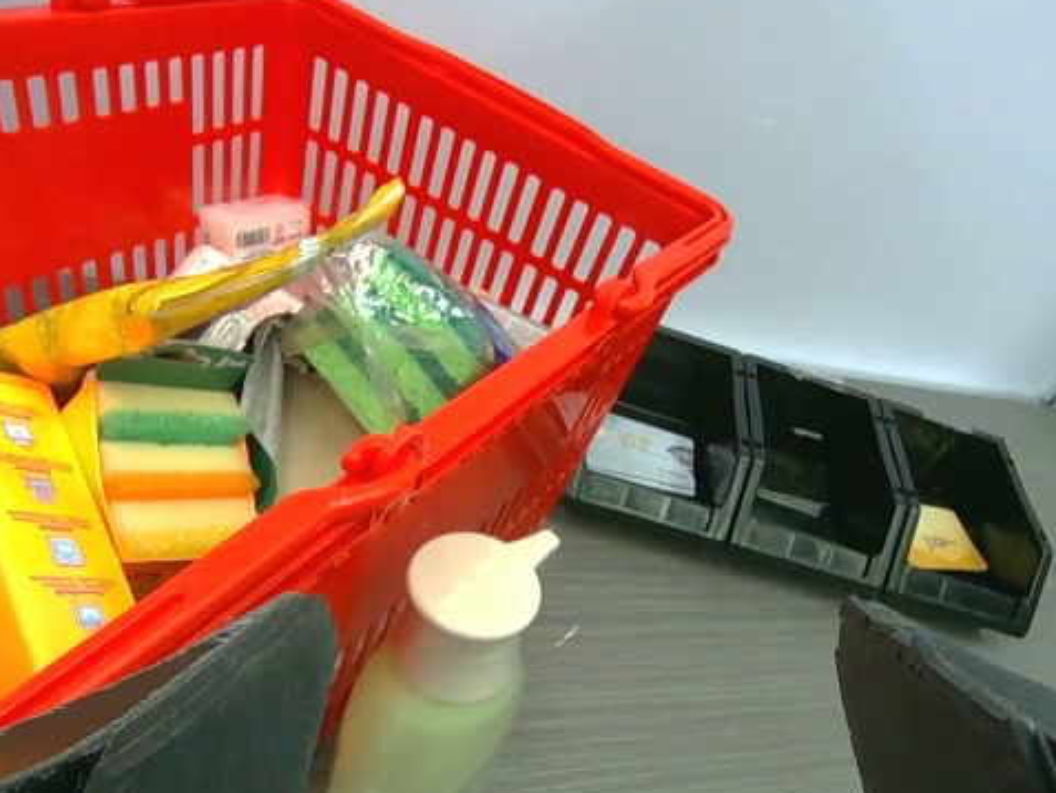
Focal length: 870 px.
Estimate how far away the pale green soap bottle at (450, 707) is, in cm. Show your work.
Actual span ~ 6.0 cm
Edge pixels: (364, 671), (507, 732)
Span in the image = sqrt((507 - 364)**2 + (732 - 671)**2) = 155 px
Distance from the camera = focal length * actual span / span in the image = 870 * 6.0 / 155 = 33.7 cm
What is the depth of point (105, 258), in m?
0.480
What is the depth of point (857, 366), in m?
0.943
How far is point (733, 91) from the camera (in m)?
0.695
